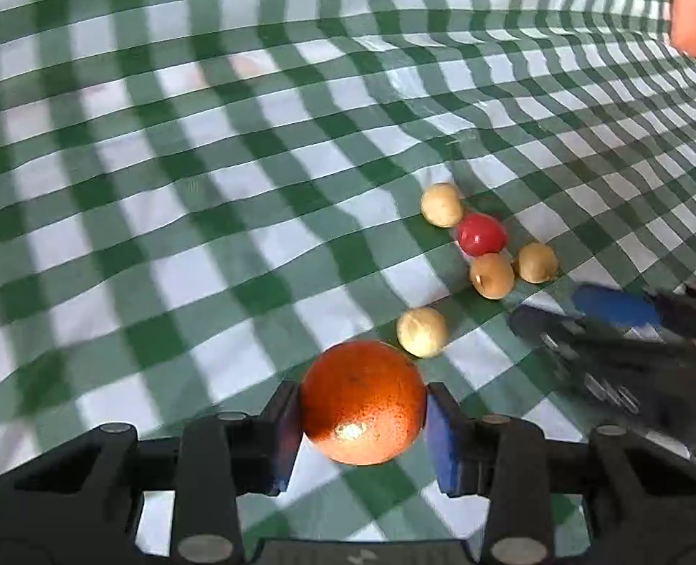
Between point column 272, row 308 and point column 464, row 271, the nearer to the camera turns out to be point column 272, row 308.
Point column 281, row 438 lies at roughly 4.2 inches from the camera.
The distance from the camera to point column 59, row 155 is 11.7 inches.
